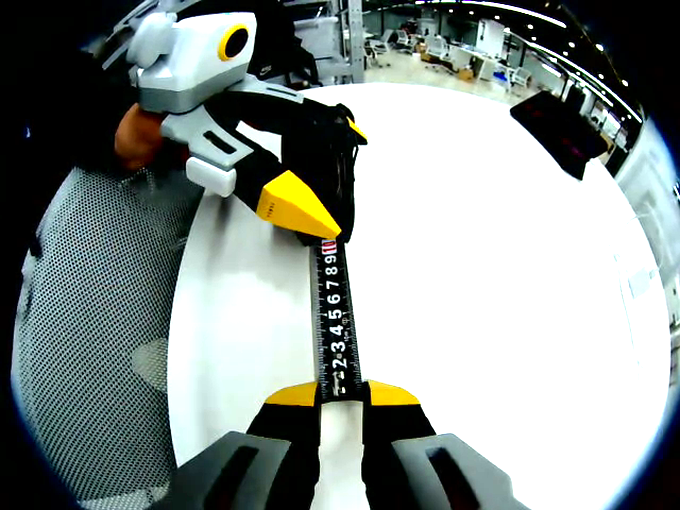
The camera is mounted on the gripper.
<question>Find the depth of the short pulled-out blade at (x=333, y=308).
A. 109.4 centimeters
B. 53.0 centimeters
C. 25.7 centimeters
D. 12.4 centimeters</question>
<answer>D.</answer>
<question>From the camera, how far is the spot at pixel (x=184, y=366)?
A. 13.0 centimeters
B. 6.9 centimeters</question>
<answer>A.</answer>
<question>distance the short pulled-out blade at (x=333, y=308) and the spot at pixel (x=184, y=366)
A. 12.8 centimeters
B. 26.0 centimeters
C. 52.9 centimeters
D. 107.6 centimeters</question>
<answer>A.</answer>
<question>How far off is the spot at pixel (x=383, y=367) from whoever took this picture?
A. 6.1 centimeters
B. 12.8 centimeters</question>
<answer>B.</answer>
